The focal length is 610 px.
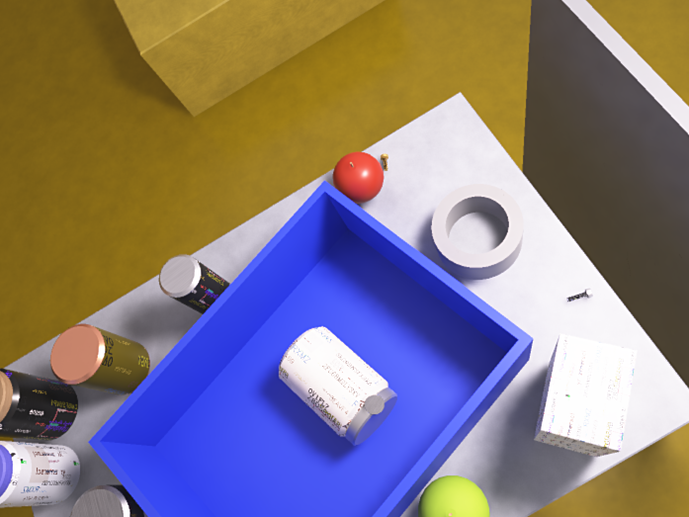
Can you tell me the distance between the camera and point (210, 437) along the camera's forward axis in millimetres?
778

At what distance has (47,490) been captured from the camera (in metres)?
0.751

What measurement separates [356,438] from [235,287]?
0.219 metres

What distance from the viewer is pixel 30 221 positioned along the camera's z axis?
1937 millimetres

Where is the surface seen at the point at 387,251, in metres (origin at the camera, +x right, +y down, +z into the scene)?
(0.053, -0.008, 0.747)

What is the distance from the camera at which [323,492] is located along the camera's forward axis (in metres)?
0.720

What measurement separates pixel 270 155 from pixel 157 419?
1.159m

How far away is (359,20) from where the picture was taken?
1.887 m

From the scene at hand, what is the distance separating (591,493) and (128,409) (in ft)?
3.437

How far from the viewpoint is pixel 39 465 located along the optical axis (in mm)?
736

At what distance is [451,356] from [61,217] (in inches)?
61.56

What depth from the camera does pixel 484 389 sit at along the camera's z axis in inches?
23.68

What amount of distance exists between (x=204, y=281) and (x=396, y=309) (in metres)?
0.240

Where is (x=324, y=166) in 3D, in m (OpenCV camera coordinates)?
(-0.056, -0.261, 1.742)

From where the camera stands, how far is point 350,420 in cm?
66.8

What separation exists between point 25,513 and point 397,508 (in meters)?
1.396

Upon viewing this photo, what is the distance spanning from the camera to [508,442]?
2.267 ft

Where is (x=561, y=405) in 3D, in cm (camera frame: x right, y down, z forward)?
(19.8, 13.4, 54.8)
